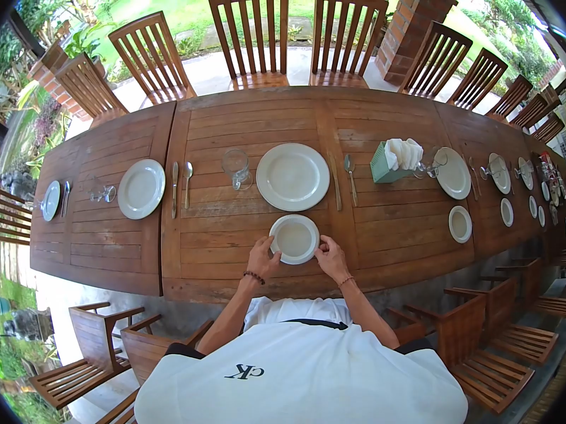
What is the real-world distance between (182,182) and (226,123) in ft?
0.87

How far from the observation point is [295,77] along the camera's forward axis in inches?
68.65

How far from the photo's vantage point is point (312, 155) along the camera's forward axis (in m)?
0.68

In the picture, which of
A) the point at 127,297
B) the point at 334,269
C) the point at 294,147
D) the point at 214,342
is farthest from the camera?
the point at 127,297

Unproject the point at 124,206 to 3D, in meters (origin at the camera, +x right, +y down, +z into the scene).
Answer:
(-0.569, -0.018, 0.634)

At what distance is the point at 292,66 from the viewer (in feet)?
5.91

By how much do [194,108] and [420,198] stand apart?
0.93 meters

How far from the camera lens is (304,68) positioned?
1.72 metres

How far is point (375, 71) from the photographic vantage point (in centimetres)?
169.6

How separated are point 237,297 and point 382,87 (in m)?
2.12

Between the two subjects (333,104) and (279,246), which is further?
(333,104)

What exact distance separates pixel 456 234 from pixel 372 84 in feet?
5.81

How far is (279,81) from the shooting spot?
1192 mm

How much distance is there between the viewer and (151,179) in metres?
0.65

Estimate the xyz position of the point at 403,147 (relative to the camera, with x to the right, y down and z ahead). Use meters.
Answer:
(0.334, -0.179, 0.517)

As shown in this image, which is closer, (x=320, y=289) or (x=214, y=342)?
(x=214, y=342)

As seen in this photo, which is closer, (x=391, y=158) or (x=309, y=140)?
(x=391, y=158)

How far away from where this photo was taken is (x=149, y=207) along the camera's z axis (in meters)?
0.64

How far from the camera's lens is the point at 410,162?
21.04 inches

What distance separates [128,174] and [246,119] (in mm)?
491

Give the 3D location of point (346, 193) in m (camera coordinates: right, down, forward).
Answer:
(0.203, -0.060, 0.678)

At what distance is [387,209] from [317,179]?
256mm

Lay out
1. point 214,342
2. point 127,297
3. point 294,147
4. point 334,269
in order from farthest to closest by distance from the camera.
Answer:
point 127,297 > point 294,147 > point 334,269 > point 214,342
